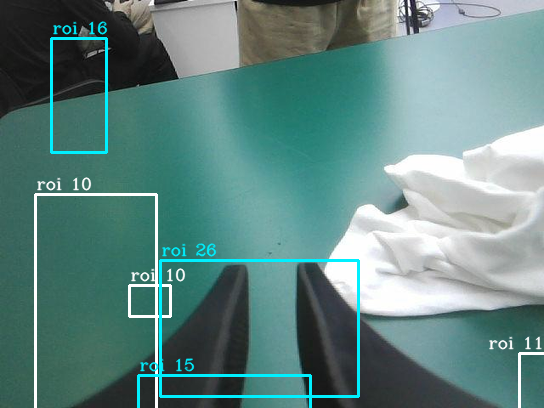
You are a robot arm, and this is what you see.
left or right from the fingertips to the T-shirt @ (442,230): Right.
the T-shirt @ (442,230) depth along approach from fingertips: 21.2 centimetres.
